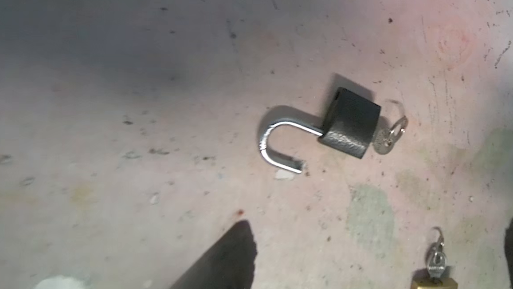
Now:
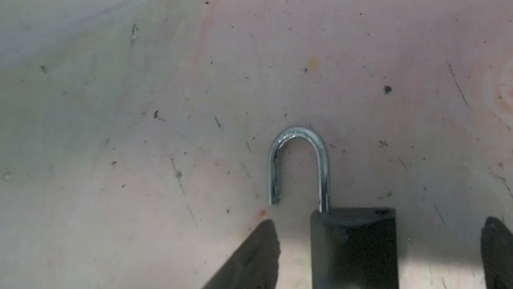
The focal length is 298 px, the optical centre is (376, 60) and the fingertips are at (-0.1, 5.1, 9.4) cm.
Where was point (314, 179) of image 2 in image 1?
[338, 63]
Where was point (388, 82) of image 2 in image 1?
[391, 16]
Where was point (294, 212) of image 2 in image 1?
[322, 82]
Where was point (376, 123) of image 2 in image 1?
[381, 38]
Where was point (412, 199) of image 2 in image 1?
[391, 87]
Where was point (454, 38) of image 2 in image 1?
[427, 4]
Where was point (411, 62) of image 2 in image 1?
[405, 9]
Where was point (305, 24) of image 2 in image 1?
out of view
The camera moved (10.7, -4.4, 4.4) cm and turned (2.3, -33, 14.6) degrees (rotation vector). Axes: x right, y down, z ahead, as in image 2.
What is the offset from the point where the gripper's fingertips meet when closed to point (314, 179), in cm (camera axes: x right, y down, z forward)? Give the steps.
Match in image 1: (338, 63)
Lens distortion: small
With the camera's turn undone = (338, 63) rotated by (-2.3, 33, -14.6) degrees = (522, 63)
Shift in x = 522 - 314 = 208 px
Pixels from centre = 522 - 376 = 146 px
Depth = (focal length × move right - pixels from centre × move ahead) / shift = (298 × 10.7 - 146 × 4.4) / 208 = (3188.6 - 642.4) / 208 = 2546.2 / 208 = 12.2 cm
Right of the camera ≈ -2.6 cm
Down from the camera ≈ 4.5 cm
Offset = (right, down, depth) - fingertips = (-2.6, 4.5, 12.2) - (-0.1, 5.1, 9.4) = (-2.5, -0.6, 2.8) cm
Would the fingertips close on that exact spot? no
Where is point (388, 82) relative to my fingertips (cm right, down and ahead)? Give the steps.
Match in image 1: (391, 16)
Lens distortion: small
With the camera's turn undone = (391, 16) rotated by (-2.3, 33, -14.6) degrees = (574, -8)
Shift in x = 574 - 388 = 186 px
Pixels from centre = 574 - 376 = 198 px
Depth = (focal length × move right - pixels from centre × move ahead) / shift = (298 × 10.7 - 198 × 4.4) / 186 = (3188.6 - 871.2) / 186 = 2317.4 / 186 = 12.5 cm
Right of the camera = (x - centre x) × depth / focal length = (388 - 376) × 12.5 / 298 = 0.5 cm
Down from the camera = (y - centre y) × depth / focal length = (82 - 60) × 12.5 / 298 = 0.9 cm
Offset = (right, down, depth) - fingertips = (0.5, 0.9, 12.5) - (-0.1, 5.1, 9.4) = (0.6, -4.2, 3.1) cm
Would the fingertips close on that exact spot? no
